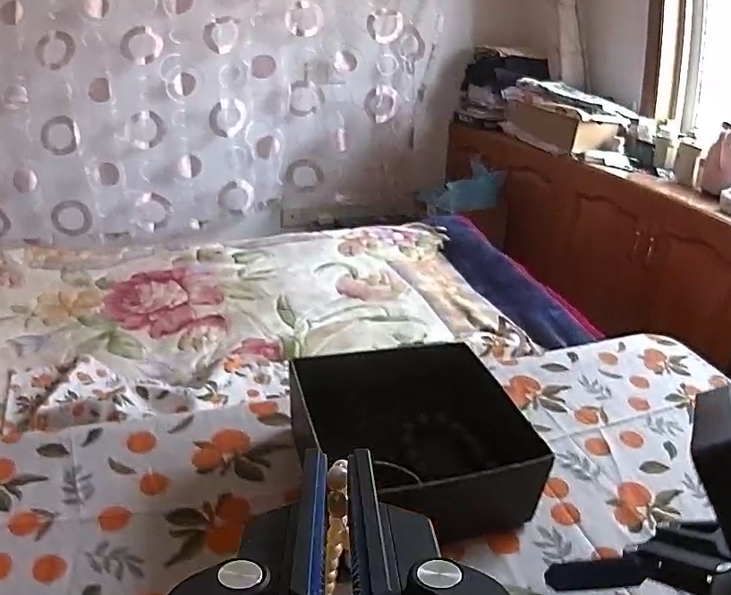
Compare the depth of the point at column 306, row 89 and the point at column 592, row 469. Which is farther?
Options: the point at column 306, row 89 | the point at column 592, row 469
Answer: the point at column 306, row 89
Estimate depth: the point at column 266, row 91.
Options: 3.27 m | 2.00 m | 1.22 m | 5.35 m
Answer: 2.00 m
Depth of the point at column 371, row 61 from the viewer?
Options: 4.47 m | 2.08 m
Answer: 2.08 m
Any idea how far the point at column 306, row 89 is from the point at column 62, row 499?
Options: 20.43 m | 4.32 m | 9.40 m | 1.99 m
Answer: 1.99 m
